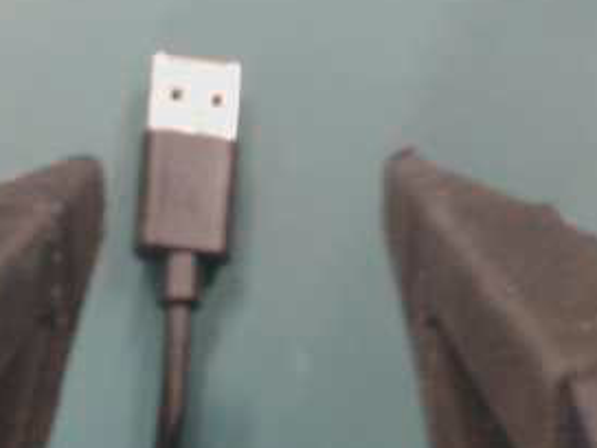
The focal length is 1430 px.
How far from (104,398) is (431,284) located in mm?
55

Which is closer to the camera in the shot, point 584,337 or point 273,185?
point 584,337

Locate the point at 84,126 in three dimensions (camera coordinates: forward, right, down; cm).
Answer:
(17.6, -2.7, -1.2)

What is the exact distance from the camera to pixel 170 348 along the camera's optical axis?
160mm

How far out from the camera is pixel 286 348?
0.540ft

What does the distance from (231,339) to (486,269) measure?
6.6cm

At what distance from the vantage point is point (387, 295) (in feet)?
0.548

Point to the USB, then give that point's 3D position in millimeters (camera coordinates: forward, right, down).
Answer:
(192,161), at (162, -12, -7)

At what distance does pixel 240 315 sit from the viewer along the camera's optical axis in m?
0.166

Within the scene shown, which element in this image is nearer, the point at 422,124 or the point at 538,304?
the point at 538,304

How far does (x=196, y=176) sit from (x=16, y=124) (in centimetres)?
2.8

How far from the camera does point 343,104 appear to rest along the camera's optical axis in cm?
17.8

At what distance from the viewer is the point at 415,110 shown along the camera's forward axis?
17.8cm

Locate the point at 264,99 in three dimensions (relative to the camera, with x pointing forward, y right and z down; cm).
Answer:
(17.8, -0.4, -1.6)

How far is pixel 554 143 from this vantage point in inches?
6.84

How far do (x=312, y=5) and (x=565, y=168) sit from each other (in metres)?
0.038

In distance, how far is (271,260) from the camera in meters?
0.169

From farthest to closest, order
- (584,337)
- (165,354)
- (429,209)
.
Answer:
(165,354)
(429,209)
(584,337)
